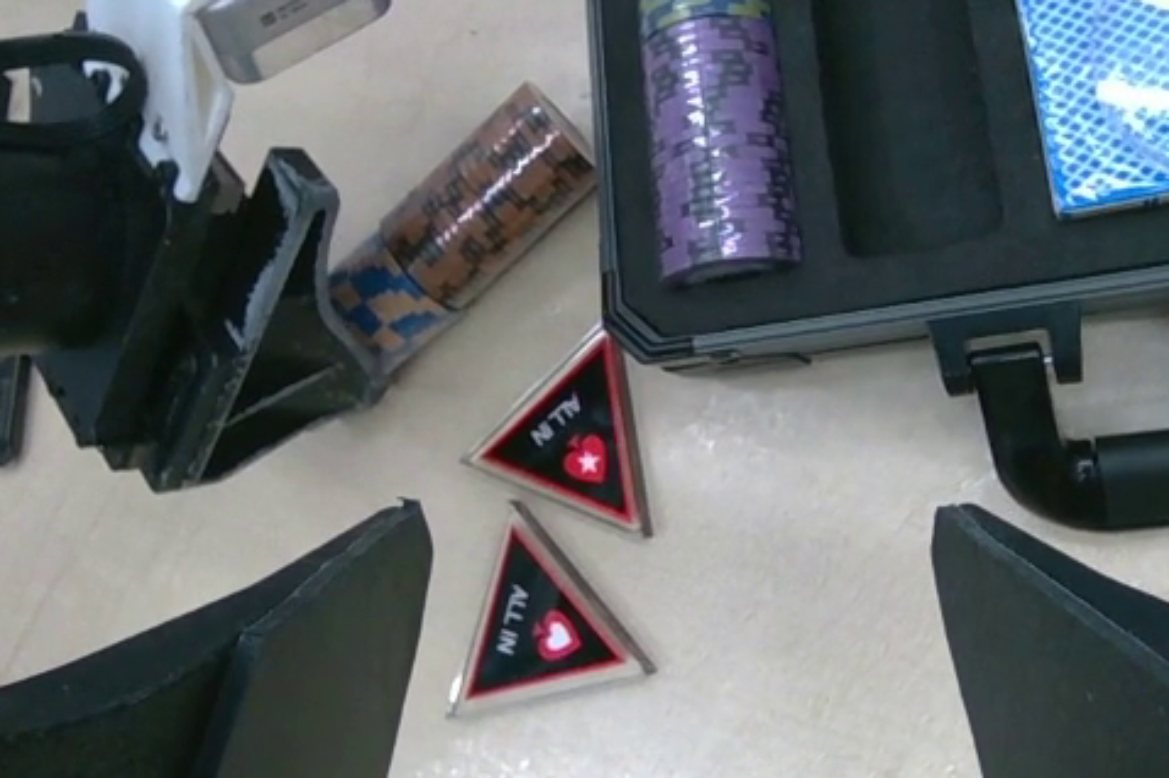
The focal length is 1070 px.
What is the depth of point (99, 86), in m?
0.251
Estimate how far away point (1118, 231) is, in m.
0.253
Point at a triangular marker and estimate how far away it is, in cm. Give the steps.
Position in the image: (551, 644)
Edge pixels: (511, 502), (552, 694)
Size in the image = √((552 - 511)² + (694 - 502)²) = 196 px
Physical size ≈ 6.0 cm
Distance = focal length × physical size / size in the image = 1070 × 6.0 / 196 = 32.8 cm
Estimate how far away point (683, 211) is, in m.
0.279
